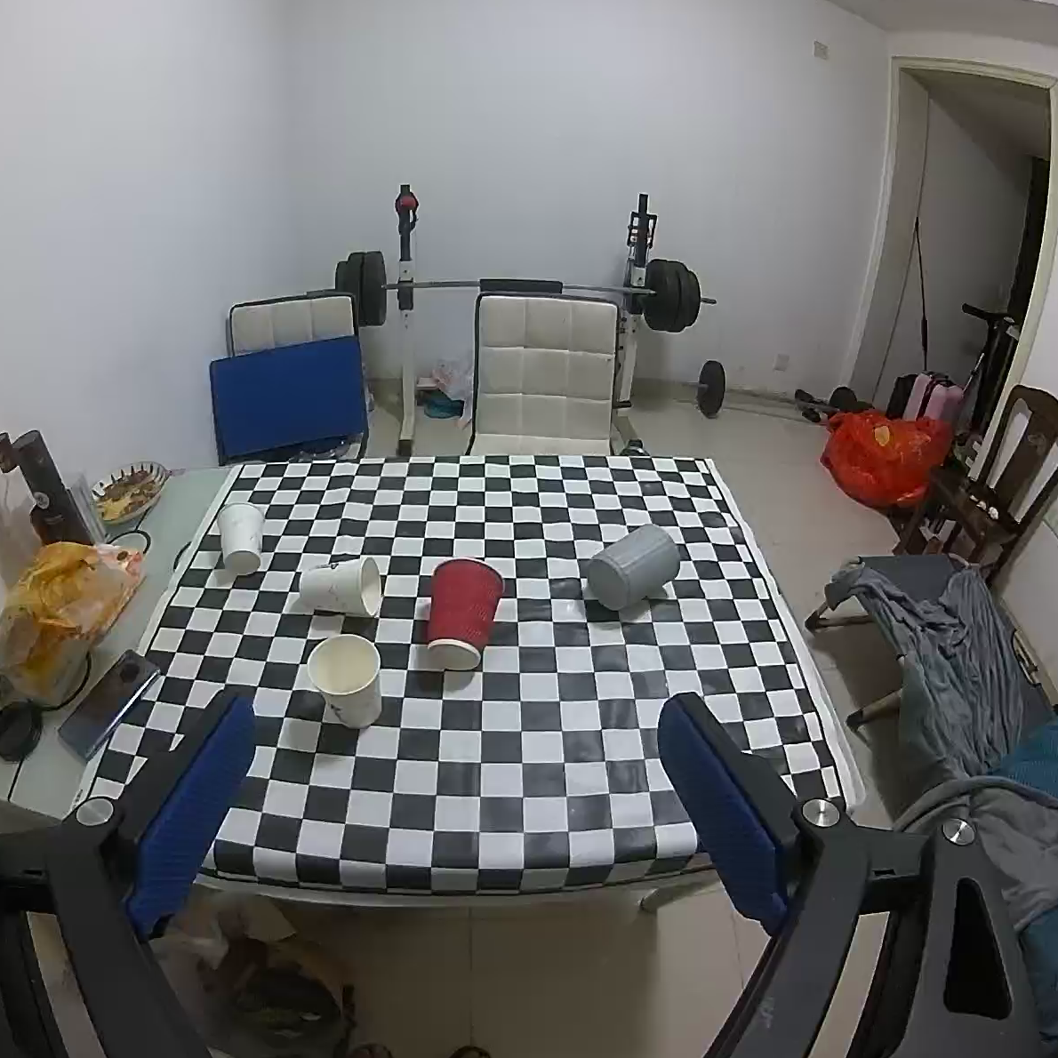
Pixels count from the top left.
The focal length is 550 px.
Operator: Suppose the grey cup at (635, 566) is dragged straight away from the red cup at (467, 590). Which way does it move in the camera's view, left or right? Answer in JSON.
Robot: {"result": "right"}
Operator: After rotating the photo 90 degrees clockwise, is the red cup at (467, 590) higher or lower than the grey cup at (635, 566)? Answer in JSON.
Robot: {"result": "higher"}
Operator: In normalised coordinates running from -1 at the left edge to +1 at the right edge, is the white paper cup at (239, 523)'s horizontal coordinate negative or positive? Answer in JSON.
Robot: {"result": "negative"}
